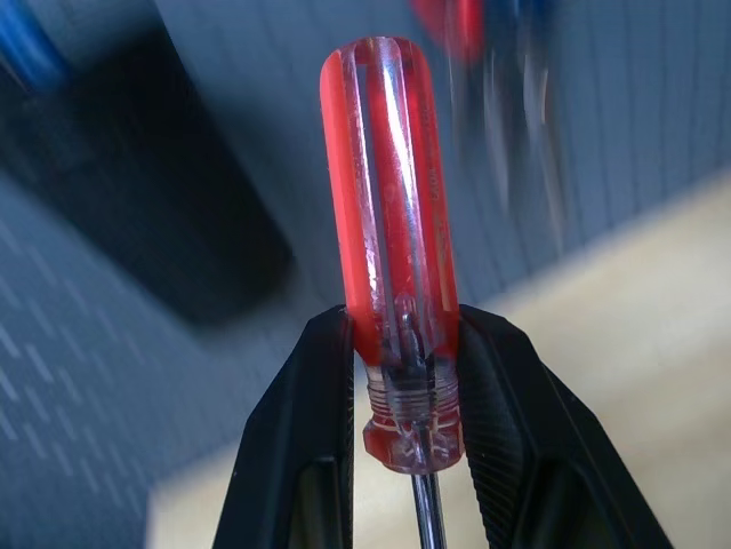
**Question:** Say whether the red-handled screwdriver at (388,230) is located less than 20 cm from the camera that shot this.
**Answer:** Yes.

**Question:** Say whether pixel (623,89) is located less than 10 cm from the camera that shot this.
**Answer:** No.

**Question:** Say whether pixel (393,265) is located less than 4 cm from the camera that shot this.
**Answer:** No.

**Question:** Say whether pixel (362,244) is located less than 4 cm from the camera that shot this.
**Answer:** No.

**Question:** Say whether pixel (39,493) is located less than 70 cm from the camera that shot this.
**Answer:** Yes.

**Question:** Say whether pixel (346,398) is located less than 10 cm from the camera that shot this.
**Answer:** Yes.

